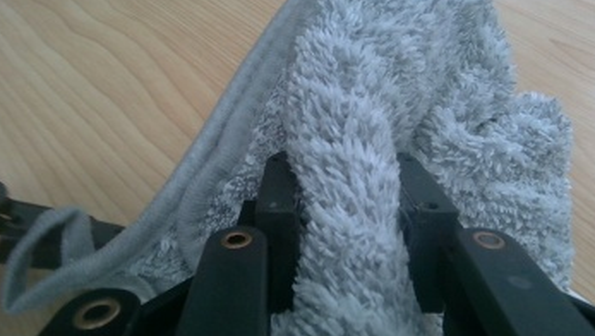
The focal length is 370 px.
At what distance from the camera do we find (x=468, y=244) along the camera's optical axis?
0.069 meters

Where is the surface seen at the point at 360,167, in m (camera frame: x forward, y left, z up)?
(0.082, -0.014, 0.000)

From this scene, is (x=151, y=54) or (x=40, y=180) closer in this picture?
(x=40, y=180)

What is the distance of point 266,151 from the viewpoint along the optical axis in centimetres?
10.4

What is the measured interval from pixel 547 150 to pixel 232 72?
0.468 ft

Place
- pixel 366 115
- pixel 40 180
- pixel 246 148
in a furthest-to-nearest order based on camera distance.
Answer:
pixel 40 180, pixel 246 148, pixel 366 115

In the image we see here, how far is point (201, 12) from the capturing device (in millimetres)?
220

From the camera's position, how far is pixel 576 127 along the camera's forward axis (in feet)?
0.529

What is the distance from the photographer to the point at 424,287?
3.00 inches

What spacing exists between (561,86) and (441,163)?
0.115 metres

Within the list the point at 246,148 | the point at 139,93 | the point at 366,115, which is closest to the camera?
the point at 366,115

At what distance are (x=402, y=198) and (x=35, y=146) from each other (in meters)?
0.169

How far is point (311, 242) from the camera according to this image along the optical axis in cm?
7.6

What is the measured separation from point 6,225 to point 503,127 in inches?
5.69

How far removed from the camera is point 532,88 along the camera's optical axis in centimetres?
17.5

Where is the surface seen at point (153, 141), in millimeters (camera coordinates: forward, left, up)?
(169, 65, 12)

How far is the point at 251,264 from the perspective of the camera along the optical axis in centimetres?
6.4

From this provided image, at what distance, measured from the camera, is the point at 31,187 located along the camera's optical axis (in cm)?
15.9

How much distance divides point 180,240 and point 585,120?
0.178 meters

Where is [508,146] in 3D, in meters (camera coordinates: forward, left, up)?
(0.105, -0.061, 0.006)

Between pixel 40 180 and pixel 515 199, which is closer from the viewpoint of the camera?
pixel 515 199

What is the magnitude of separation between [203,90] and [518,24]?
17.5cm
